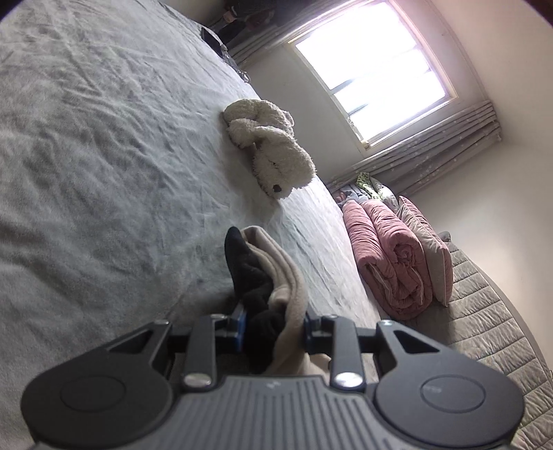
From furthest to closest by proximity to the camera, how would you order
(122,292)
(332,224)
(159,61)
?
(332,224), (159,61), (122,292)

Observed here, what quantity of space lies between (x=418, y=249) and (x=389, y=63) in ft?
7.304

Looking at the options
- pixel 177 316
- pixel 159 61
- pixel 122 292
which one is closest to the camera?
pixel 122 292

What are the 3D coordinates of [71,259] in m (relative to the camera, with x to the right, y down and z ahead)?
(-0.122, 0.010, 0.122)

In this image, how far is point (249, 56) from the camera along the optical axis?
195.6 cm

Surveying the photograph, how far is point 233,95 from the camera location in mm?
766

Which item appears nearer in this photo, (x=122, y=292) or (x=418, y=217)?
(x=122, y=292)

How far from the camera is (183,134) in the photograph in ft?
1.050

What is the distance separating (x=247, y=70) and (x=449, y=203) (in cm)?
228.8

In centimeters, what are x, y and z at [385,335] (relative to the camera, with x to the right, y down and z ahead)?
(4.0, 3.2, 8.1)

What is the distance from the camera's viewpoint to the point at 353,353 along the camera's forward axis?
0.073 metres

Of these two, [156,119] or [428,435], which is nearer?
[428,435]

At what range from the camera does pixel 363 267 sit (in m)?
1.063

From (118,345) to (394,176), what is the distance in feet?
8.929

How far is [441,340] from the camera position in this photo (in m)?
0.981

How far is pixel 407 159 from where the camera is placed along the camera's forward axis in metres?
2.223

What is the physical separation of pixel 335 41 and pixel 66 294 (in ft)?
9.637

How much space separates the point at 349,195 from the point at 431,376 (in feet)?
7.067

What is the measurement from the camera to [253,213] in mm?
398

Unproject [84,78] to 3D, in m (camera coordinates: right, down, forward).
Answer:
(-0.204, -0.179, 0.180)

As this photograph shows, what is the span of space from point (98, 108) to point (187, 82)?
0.305m

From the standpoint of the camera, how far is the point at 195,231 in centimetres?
24.6

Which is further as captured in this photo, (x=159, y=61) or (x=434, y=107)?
(x=434, y=107)
